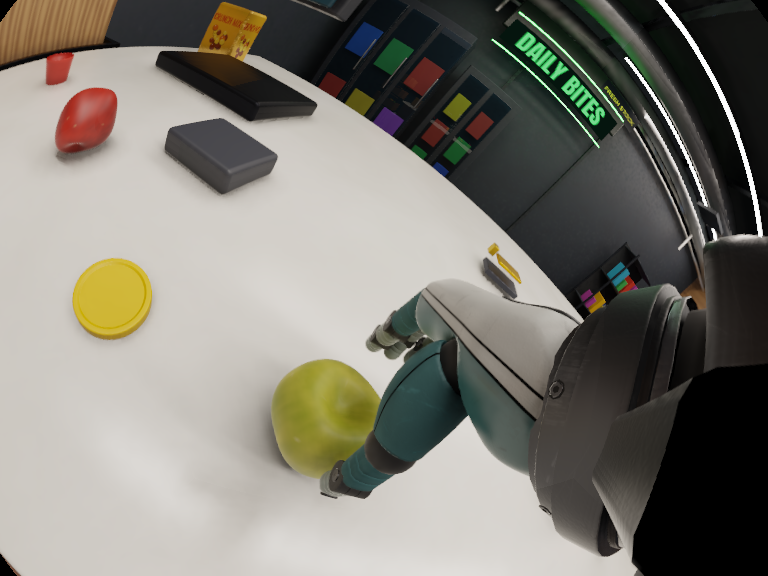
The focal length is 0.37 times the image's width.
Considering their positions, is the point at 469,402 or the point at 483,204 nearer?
the point at 469,402

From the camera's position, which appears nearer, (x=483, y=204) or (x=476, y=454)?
(x=476, y=454)

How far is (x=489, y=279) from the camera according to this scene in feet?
2.267

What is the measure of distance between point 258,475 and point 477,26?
476.3 cm

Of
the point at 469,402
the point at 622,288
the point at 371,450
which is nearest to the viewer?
the point at 469,402

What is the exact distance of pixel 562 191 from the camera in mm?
3664

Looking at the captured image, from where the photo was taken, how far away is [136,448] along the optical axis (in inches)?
4.43

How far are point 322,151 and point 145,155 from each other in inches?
15.55

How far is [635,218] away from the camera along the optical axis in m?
3.441

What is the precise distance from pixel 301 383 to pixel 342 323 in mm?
149

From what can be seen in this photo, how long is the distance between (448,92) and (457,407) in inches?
148.47

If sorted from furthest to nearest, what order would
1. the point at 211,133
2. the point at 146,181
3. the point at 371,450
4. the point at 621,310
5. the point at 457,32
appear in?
the point at 457,32
the point at 211,133
the point at 146,181
the point at 371,450
the point at 621,310

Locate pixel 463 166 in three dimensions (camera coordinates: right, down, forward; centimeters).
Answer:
(103.7, -158.5, 333.9)

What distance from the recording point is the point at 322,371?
0.164m

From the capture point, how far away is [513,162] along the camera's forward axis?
3655mm

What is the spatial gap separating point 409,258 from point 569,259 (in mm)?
4980

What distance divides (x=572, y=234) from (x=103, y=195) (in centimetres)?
523.8

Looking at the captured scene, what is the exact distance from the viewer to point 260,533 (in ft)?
0.418

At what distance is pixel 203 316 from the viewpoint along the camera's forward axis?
207 mm

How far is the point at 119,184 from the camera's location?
0.679ft

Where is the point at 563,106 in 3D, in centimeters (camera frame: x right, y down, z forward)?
(264.3, -267.3, 293.9)

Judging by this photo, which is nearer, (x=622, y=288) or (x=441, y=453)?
(x=441, y=453)

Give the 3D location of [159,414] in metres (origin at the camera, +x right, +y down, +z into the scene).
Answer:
(-0.157, 0.088, 0.138)
